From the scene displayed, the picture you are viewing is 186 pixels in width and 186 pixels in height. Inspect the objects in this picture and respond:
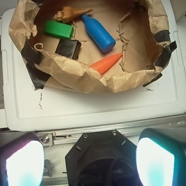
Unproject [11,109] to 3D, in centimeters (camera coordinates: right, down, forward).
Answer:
(-18.4, 3.8, 27.3)

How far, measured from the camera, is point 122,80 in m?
0.176

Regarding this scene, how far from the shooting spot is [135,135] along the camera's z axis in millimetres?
287

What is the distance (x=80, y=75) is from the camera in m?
0.170

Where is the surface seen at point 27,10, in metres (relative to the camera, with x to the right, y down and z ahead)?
(-0.106, -0.135, 0.194)

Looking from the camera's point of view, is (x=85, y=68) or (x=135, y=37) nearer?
(x=85, y=68)

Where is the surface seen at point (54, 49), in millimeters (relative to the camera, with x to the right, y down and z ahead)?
(-86, -98, 283)

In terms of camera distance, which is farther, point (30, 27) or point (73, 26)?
point (73, 26)

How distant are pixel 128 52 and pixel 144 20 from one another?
83 millimetres

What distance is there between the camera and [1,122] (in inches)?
11.04

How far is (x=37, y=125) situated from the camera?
0.898 feet

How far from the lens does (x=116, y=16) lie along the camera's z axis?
0.299m

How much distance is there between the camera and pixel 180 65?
11.52 inches

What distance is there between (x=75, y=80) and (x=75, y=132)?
14.6 cm

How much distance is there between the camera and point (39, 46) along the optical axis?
16.8 centimetres

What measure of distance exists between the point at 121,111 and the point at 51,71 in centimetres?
17.5

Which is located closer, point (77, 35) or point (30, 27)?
point (30, 27)

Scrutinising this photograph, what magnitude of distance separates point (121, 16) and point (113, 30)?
3.8 centimetres

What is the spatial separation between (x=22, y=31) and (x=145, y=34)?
0.843ft

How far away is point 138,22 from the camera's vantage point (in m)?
0.298
